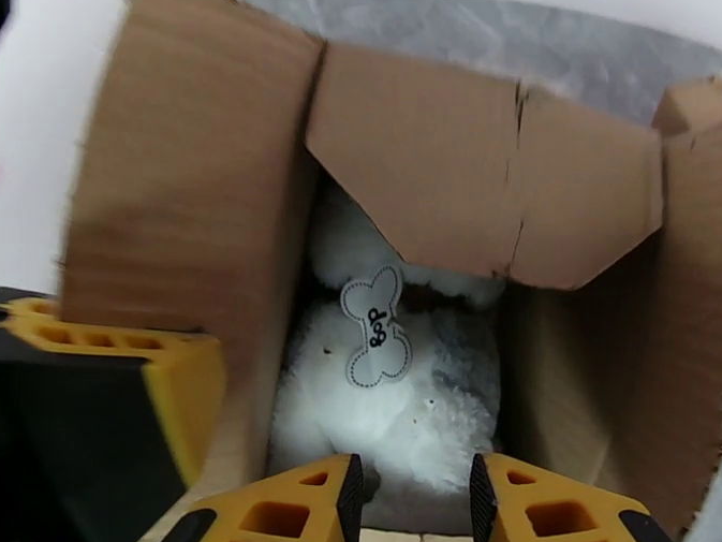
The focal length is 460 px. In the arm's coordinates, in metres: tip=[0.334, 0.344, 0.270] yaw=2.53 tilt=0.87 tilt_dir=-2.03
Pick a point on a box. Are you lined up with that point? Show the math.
Box: at (637, 369)
Where the gripper would land if it went straight down: (458, 445)
Gap right in the image ≈ 0.068 m
Gap up in the image ≈ 0.023 m
Image right, in the arm's axes = (cos(yaw), sin(yaw)) = (cos(2.53), sin(2.53)) = (-0.819, 0.574)
Image up, in the arm's axes = (-sin(yaw), cos(yaw)) = (-0.574, -0.819)
Move = gap right * image right + gap up * image up = 0.068 * (-0.819, 0.574) + 0.023 * (-0.574, -0.819) = (-0.069, 0.020) m
Target = tip + move = (0.334, 0.344) + (-0.069, 0.020) = (0.265, 0.364) m
Distance to move = sqrt((-0.069)^2 + 0.020^2) = 0.072 m
Lined up (within 0.02 m)? 0.072 >= 0.02, so no
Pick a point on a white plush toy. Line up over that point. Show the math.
White plush toy: at (400, 423)
Where the gripper would land if it went straight down: (458, 445)
Gap right in the image ≈ -0.022 m
Gap up in the image ≈ 0.010 m
Image right, in the arm's axes = (cos(yaw), sin(yaw)) = (cos(2.53), sin(2.53)) = (-0.819, 0.574)
Image up, in the arm's axes = (-sin(yaw), cos(yaw)) = (-0.574, -0.819)
Move = gap right * image right + gap up * image up = -0.022 * (-0.819, 0.574) + 0.010 * (-0.574, -0.819) = (0.012, -0.021) m
Target = tip + move = (0.334, 0.344) + (0.012, -0.021) = (0.346, 0.323) m
Distance to move = sqrt(0.012^2 + (-0.021)^2) = 0.024 m
Lined up already (within 0.02 m)? 0.024 >= 0.02, so no
